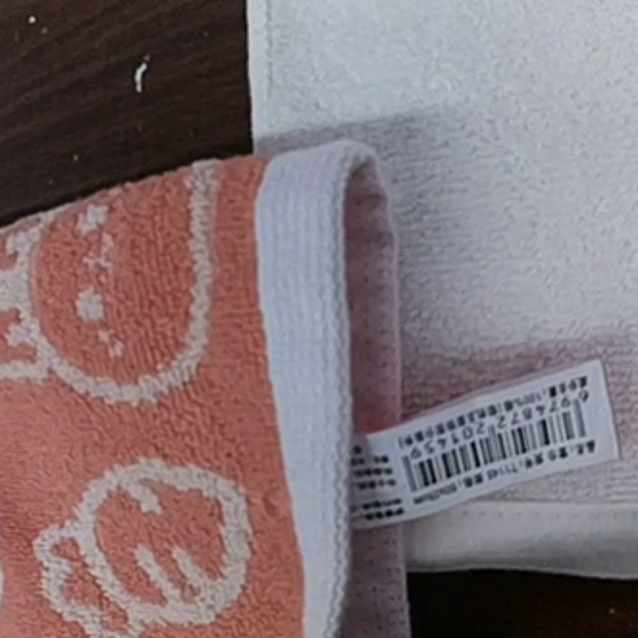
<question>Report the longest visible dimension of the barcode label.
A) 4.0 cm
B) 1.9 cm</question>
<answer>A</answer>
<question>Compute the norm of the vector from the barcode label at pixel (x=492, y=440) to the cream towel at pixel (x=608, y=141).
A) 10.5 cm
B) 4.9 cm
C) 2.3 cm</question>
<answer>B</answer>
